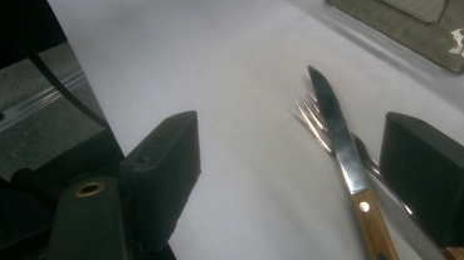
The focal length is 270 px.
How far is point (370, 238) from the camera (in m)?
0.152
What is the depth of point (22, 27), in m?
1.059
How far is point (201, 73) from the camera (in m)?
0.251
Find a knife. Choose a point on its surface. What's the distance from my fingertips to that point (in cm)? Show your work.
Where the fingertips would meet: pixel (286, 125), depth ~ 11.2 cm
Knife: pixel (375, 232), depth ~ 15.2 cm
Ahead = object depth - fingertip depth = 15.2 - 11.2 = 4.0 cm
Right of the fingertips ~ 5.3 cm
Down from the fingertips ~ 6.3 cm
Straight-line distance = sqrt(ahead**2 + right**2 + down**2) = sqrt(4.0**2 + 5.3**2 + 6.3**2) = 9.2 cm
